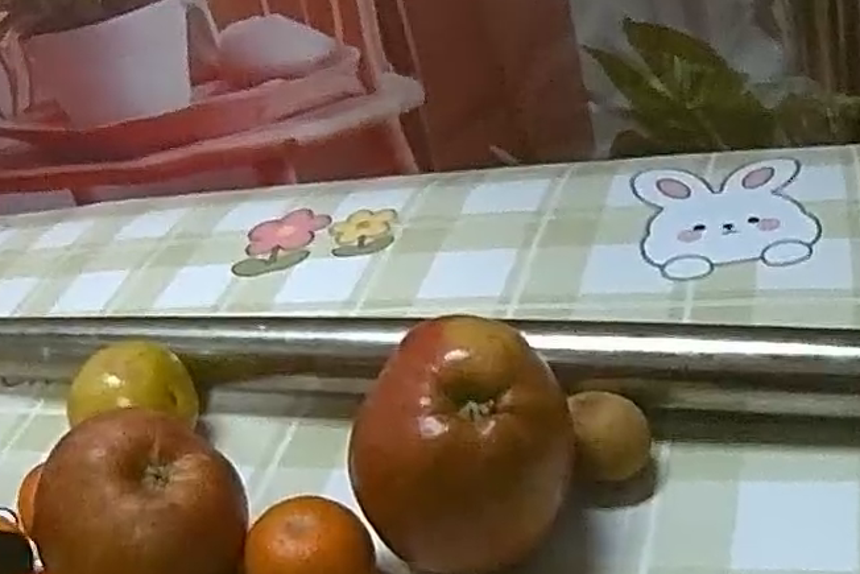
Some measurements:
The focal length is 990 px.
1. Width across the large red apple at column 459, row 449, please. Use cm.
roughly 6.1 centimetres
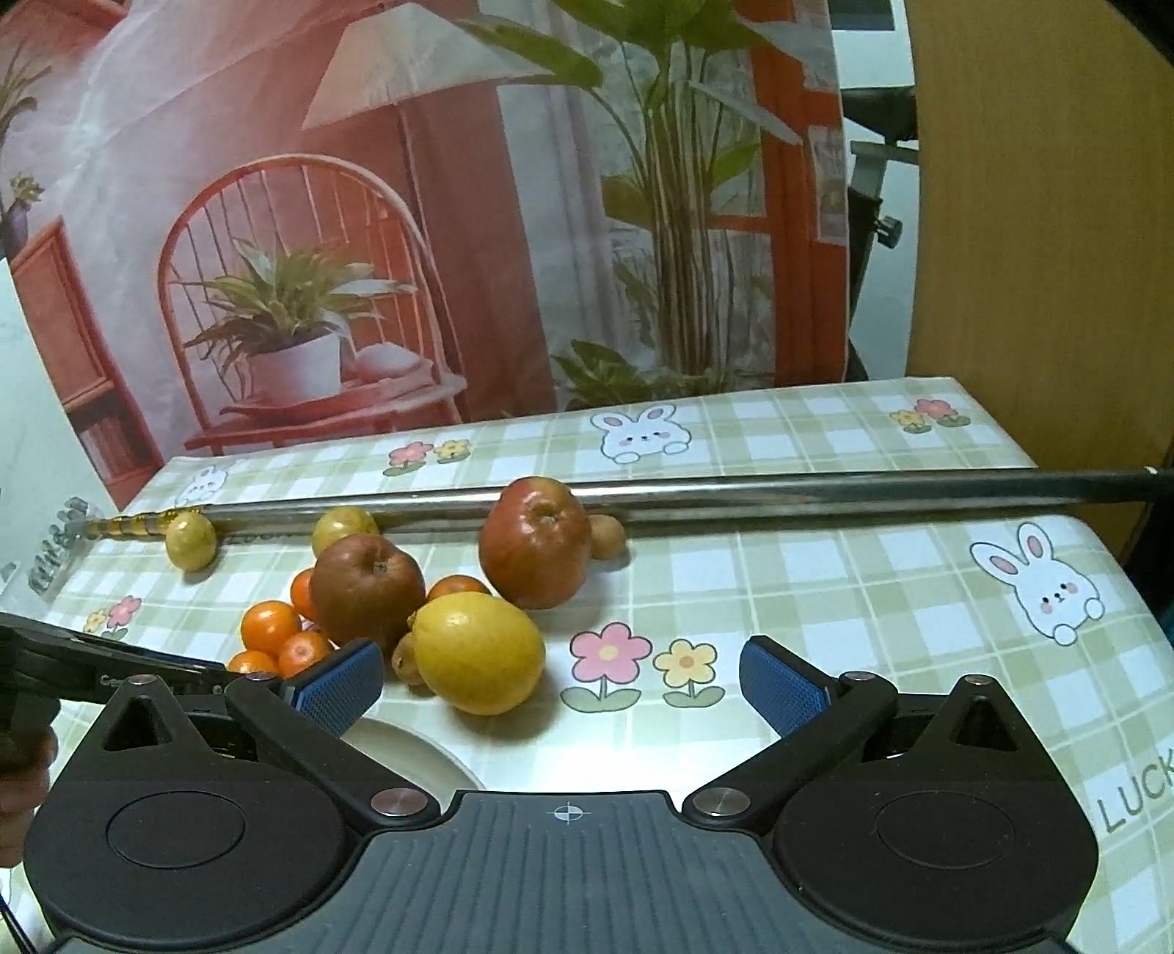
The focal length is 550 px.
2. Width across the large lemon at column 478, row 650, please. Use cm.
roughly 6.1 centimetres
